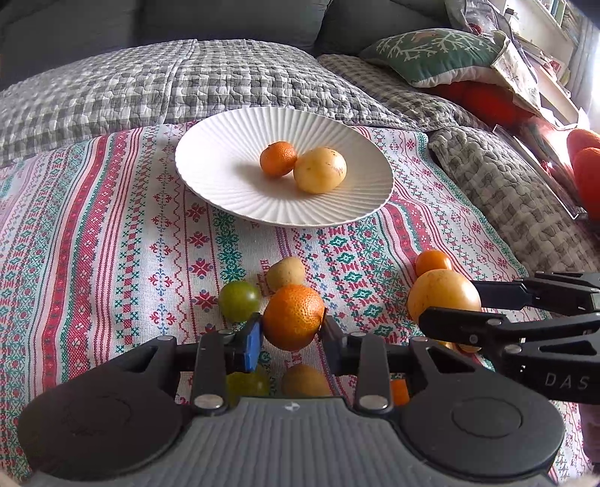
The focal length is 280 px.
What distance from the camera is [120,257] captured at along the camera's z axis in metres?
0.19

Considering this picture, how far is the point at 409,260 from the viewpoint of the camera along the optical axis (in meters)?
0.24

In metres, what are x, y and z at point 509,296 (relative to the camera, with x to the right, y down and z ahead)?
(0.146, 0.027, 0.145)

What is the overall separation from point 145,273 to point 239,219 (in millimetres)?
90

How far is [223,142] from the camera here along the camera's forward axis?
276 millimetres

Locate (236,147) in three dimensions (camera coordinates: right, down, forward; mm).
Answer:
(-60, -118, 282)

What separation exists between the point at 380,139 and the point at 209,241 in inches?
11.02

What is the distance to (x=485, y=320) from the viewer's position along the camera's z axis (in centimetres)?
10.9

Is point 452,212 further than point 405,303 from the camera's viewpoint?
Yes

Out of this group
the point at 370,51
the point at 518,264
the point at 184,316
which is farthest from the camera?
the point at 370,51

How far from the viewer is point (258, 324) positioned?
133mm

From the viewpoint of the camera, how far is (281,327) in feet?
0.44

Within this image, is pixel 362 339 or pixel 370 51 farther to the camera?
pixel 370 51

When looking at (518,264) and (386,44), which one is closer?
(518,264)

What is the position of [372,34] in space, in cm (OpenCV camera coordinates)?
(25.5, -70.5, 64.9)

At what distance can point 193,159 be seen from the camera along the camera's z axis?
0.23 meters

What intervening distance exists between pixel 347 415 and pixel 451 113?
1.787ft

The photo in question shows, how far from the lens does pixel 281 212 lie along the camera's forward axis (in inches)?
8.53

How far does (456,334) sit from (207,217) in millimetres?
205

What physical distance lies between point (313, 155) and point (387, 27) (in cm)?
82.0

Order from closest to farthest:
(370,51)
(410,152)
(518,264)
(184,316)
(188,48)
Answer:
(184,316) < (518,264) < (410,152) < (188,48) < (370,51)

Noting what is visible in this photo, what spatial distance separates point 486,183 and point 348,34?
0.68 meters

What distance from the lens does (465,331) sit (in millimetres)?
117
